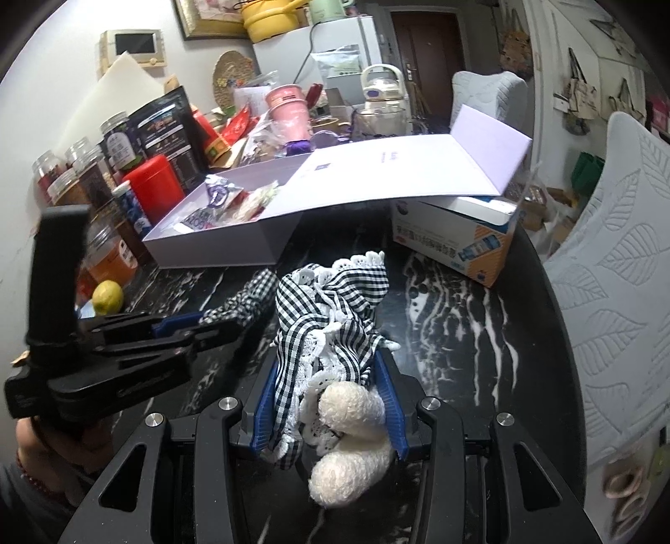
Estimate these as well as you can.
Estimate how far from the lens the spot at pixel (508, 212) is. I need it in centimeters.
15.2cm
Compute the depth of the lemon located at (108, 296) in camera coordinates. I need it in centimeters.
26.5cm
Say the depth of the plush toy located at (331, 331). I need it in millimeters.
106mm
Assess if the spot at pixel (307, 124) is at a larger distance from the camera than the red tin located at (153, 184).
Yes
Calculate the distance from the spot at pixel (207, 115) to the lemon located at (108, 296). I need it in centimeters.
74.0cm
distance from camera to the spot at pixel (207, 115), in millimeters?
678mm
